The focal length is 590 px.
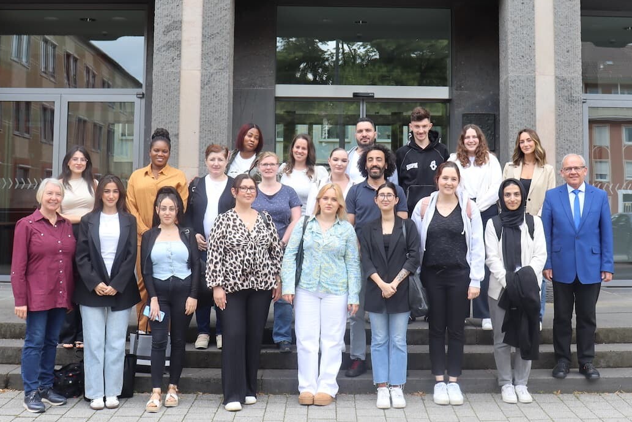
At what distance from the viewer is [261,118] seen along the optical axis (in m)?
9.20

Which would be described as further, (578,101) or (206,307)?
(578,101)

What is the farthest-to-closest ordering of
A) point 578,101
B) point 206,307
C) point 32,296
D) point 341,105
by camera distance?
point 341,105, point 578,101, point 206,307, point 32,296

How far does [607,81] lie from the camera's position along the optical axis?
9725 mm

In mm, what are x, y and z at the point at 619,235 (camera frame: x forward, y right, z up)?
(9739, 5026, -405)

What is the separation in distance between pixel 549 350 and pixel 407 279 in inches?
73.3

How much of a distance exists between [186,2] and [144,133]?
8.03ft

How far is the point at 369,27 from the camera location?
955 centimetres

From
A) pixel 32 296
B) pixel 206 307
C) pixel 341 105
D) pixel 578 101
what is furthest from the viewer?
pixel 341 105

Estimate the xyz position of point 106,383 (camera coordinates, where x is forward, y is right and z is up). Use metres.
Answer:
(4.96, -1.77, -1.45)

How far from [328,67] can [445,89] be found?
6.28 feet

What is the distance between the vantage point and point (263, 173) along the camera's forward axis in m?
5.58

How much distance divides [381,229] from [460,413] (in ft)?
5.36

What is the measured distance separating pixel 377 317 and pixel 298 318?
0.67 m

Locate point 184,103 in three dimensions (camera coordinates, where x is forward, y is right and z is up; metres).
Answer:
(7.74, -1.73, 1.41)

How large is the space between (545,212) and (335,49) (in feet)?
17.0

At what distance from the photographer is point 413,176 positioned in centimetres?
598

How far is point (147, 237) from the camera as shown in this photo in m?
5.02

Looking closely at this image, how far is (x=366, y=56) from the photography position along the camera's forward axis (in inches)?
376

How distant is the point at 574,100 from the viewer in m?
7.72

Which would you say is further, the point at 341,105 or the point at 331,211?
the point at 341,105

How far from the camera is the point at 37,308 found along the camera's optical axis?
15.6ft

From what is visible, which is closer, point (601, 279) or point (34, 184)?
point (601, 279)
